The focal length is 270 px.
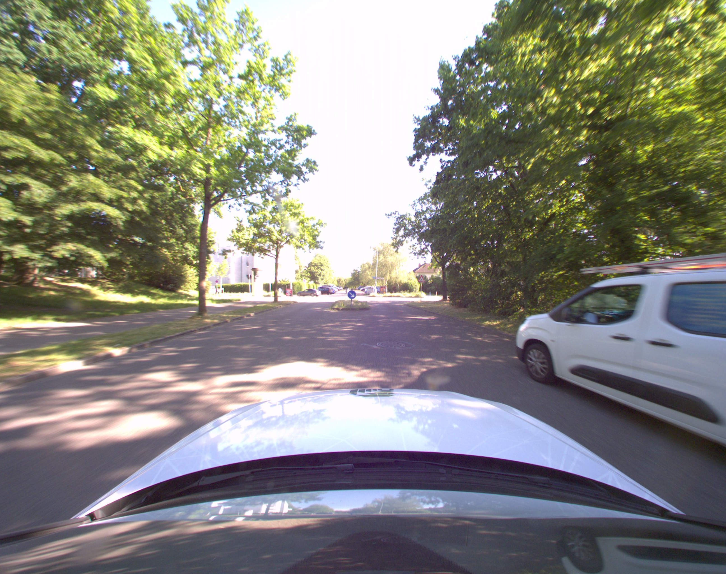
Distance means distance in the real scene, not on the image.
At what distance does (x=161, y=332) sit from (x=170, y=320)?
4.36 meters

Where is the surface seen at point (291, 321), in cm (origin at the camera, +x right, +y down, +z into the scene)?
(-350, 163, 1245)

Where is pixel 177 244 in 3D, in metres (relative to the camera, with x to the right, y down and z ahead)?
(-13.05, -2.73, 18.57)

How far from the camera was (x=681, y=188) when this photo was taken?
6145 millimetres

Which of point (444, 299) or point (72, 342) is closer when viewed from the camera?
point (72, 342)

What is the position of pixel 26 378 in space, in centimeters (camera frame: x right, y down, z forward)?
(-595, 159, 472)

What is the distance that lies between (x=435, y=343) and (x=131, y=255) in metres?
12.7

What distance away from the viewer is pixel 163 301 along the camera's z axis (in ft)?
69.8

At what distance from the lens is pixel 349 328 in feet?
33.2

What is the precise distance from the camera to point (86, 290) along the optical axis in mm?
18960

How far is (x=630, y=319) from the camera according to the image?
3.14 m

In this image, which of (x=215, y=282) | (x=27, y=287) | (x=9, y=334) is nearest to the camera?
(x=9, y=334)

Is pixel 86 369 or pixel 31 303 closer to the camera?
pixel 86 369

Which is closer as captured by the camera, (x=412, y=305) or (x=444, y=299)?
(x=412, y=305)

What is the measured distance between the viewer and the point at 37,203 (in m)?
8.61

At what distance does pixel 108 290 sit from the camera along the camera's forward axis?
66.8 ft

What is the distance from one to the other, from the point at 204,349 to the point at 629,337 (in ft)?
27.5

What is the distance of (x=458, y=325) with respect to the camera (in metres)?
11.2

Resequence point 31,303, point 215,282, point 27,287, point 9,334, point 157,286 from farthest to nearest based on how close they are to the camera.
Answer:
point 215,282 > point 157,286 > point 27,287 > point 31,303 > point 9,334

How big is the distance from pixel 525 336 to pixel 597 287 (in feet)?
4.85

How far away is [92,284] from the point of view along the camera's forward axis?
66.8 feet

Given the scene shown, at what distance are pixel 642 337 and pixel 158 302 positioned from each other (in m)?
26.5

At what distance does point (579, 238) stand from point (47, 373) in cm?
1257
